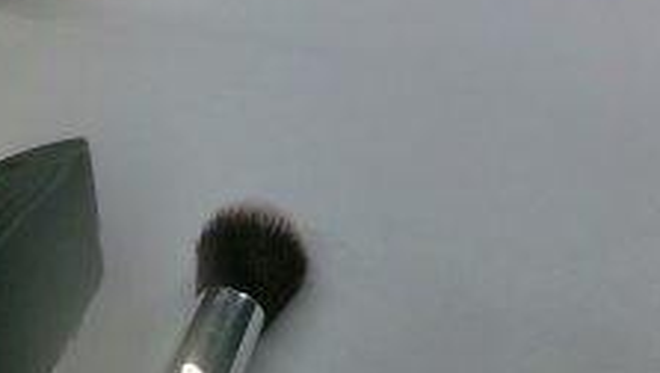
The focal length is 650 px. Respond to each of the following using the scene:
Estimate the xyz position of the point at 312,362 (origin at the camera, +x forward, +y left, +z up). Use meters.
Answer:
(0.190, 0.005, -0.050)

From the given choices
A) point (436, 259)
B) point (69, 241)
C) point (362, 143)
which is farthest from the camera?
point (362, 143)

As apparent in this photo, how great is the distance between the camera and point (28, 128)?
283 mm

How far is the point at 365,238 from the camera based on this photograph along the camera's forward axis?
225 mm

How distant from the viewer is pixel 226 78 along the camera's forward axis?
30.7 cm

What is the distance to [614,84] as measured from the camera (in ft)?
0.937

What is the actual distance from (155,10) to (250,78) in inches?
3.97

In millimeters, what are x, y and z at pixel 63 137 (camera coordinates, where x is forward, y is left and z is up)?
(275, 113, 21)

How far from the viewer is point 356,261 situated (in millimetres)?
217

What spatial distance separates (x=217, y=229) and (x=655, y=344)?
13.2 centimetres

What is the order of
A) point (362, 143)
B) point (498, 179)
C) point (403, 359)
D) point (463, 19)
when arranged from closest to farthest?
point (403, 359) < point (498, 179) < point (362, 143) < point (463, 19)

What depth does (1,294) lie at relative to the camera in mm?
68

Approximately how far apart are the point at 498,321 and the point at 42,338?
0.483 ft

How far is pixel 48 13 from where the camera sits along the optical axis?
0.371 metres

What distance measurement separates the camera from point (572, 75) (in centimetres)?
29.3

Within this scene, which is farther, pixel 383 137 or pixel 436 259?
pixel 383 137

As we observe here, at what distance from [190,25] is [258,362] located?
220mm

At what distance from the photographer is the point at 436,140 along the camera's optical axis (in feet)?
0.860

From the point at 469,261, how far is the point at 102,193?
0.138 meters

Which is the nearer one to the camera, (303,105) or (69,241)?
(69,241)

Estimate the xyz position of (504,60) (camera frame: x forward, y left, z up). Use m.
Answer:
(0.307, -0.085, 0.061)

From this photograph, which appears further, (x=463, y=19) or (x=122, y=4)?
(x=122, y=4)

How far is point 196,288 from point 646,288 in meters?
0.138
